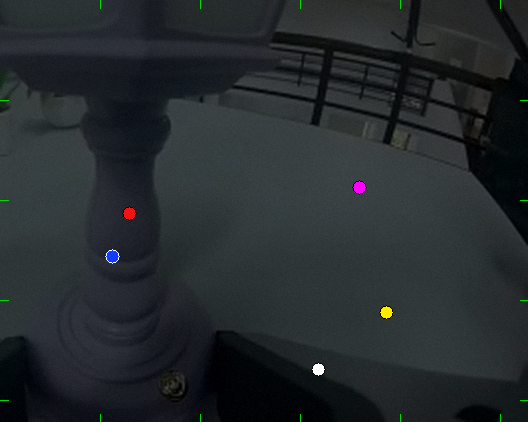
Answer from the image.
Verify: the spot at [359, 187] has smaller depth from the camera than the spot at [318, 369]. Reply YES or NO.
NO
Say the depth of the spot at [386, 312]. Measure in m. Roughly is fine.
0.17 m from the camera.
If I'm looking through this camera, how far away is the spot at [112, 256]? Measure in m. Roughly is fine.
About 0.06 m from the camera.
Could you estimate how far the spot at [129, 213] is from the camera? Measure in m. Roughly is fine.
The spot at [129, 213] sits about 0.06 m away.
